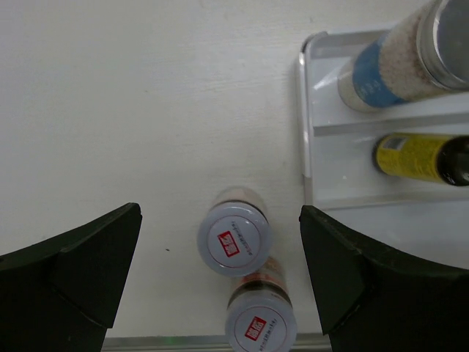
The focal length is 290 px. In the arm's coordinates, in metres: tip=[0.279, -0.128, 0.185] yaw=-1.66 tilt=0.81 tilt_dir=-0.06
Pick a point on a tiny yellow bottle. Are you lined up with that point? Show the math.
Tiny yellow bottle: pixel (434, 158)
Going straight down, the gripper lands at: (230, 182)
Gap right in the picture ≈ 0.150 m
Gap up in the picture ≈ 0.027 m
Picture right, in the arm's axes = (cos(yaw), sin(yaw)) = (cos(-1.66), sin(-1.66)) = (-0.089, -0.996)
Picture up, in the arm's axes = (-sin(yaw), cos(yaw)) = (0.996, -0.089)
Move = gap right × picture right + gap up × picture up = 0.150 × (-0.089, -0.996) + 0.027 × (0.996, -0.089) = (0.014, -0.152) m
Goal = tip + move = (0.279, -0.128) + (0.014, -0.152) = (0.293, -0.280) m
Distance to move = √(0.014² + (-0.152)²) = 0.153 m
Lined up (within 0.02 m)? 0.153 ≥ 0.02, so no
